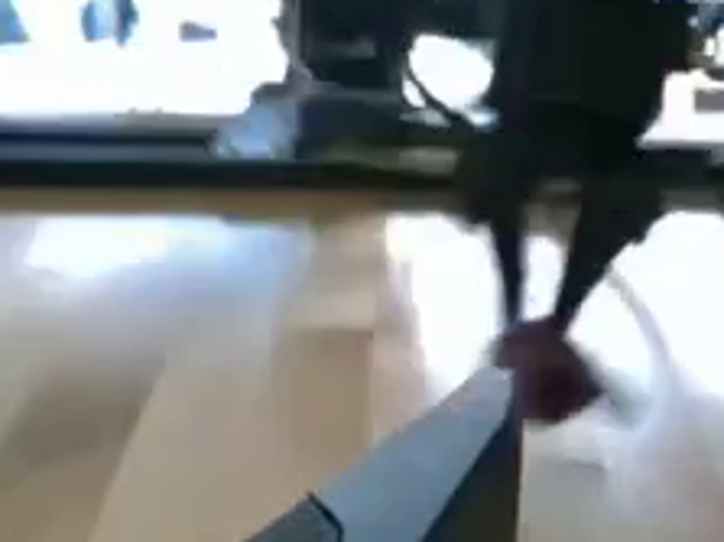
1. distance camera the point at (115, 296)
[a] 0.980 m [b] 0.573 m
[b] 0.573 m
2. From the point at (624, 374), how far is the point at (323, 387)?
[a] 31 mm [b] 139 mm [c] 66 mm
[b] 139 mm
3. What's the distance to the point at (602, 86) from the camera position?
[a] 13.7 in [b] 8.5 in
[a] 13.7 in
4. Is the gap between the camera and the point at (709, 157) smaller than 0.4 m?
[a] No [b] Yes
[a] No
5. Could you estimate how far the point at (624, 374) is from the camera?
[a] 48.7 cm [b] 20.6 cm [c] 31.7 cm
[a] 48.7 cm
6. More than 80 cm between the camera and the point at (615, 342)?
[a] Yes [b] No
[b] No
